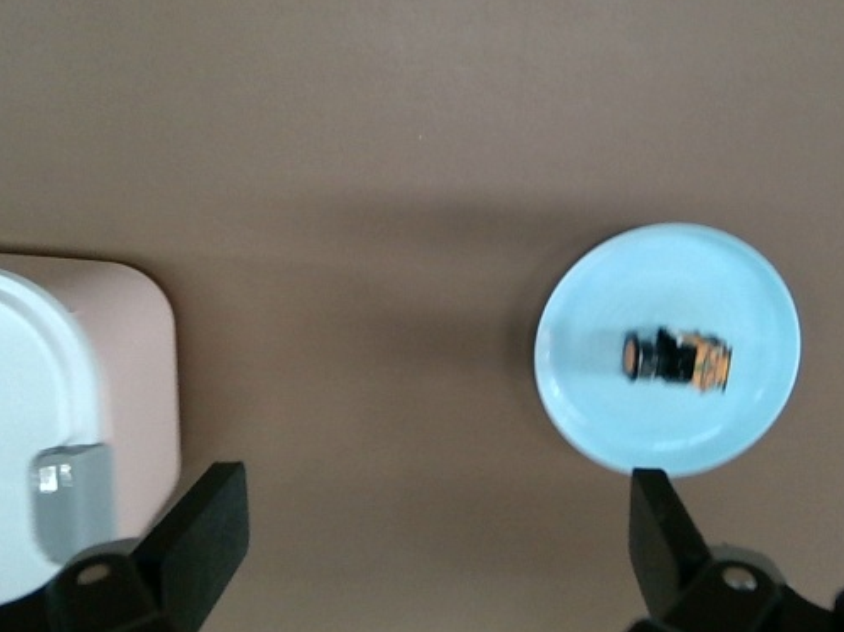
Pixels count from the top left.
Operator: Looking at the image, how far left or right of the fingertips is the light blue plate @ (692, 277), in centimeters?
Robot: 15.7 to the right
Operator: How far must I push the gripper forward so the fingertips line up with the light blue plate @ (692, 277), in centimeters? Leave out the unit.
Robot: 29.7
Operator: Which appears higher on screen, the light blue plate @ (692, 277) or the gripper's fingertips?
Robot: the light blue plate @ (692, 277)
